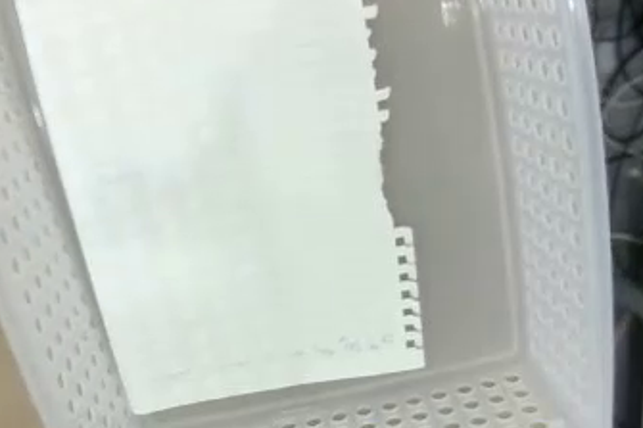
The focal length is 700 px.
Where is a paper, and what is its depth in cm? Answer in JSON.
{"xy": [200, 58], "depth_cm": 26.4}
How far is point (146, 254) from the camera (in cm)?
29.8
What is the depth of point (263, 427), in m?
0.323
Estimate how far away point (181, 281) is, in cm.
30.3
